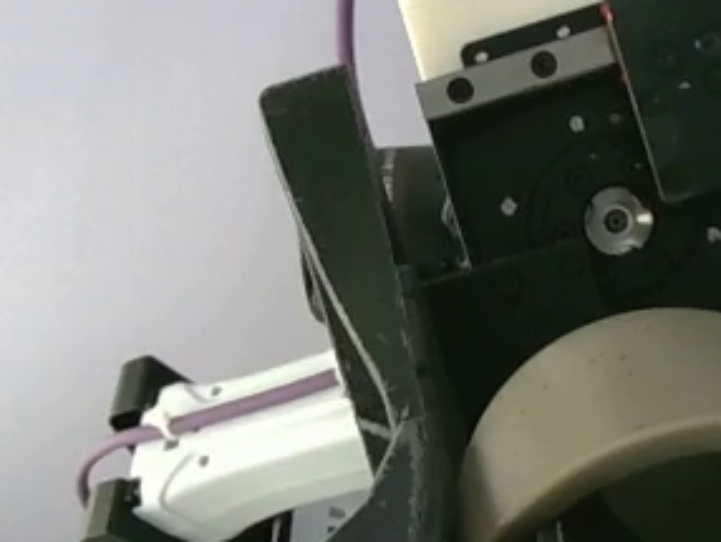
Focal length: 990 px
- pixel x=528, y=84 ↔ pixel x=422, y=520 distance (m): 0.144
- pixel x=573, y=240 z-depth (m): 0.217
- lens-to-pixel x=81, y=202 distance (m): 0.827
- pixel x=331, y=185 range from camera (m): 0.208
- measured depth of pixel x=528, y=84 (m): 0.224
